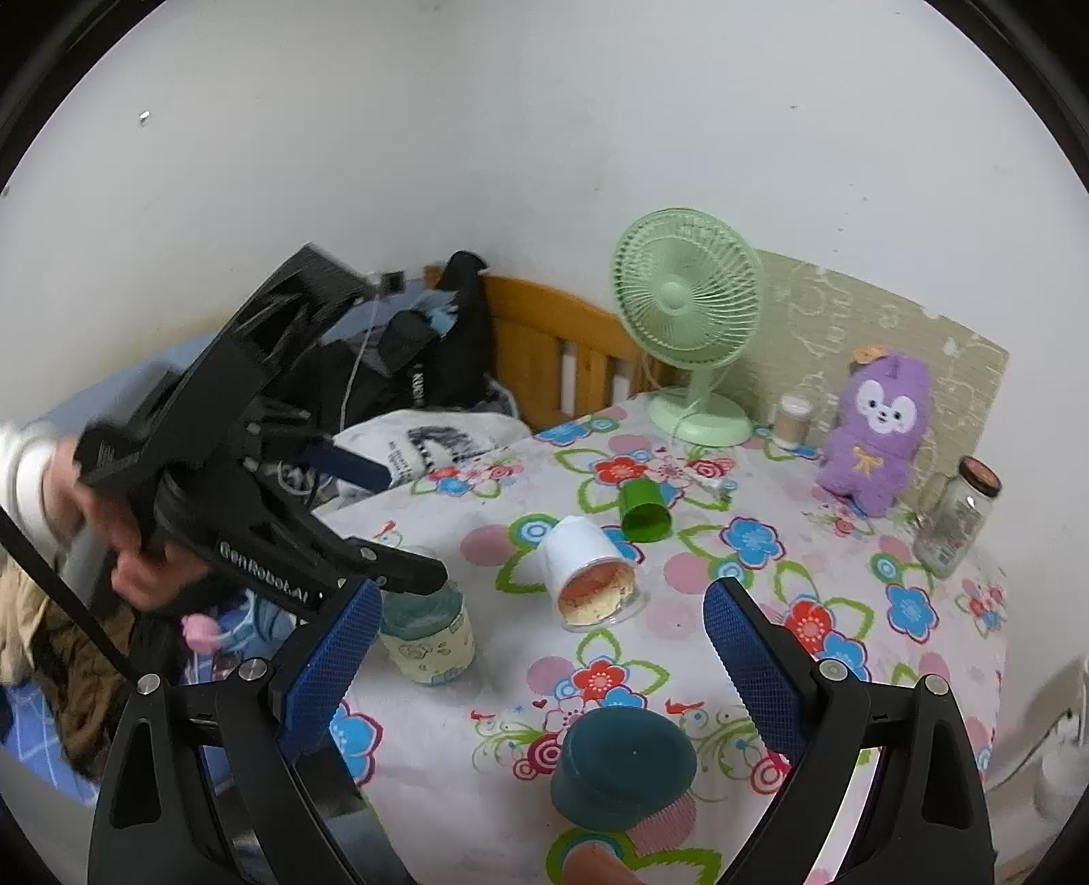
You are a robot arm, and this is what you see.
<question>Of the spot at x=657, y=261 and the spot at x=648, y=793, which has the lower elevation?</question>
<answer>spot at x=648, y=793</answer>
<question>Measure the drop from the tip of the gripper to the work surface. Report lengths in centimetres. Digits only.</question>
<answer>19.7</answer>
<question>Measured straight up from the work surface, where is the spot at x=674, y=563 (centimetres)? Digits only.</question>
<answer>0.0</answer>
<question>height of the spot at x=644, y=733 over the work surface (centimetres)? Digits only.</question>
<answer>10.8</answer>
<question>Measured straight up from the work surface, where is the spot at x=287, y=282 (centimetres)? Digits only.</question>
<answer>28.8</answer>
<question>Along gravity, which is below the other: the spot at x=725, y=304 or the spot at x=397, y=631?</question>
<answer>spot at x=397, y=631</answer>
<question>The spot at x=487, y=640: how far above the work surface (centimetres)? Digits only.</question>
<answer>0.0</answer>
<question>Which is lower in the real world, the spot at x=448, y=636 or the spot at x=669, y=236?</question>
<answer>spot at x=448, y=636</answer>
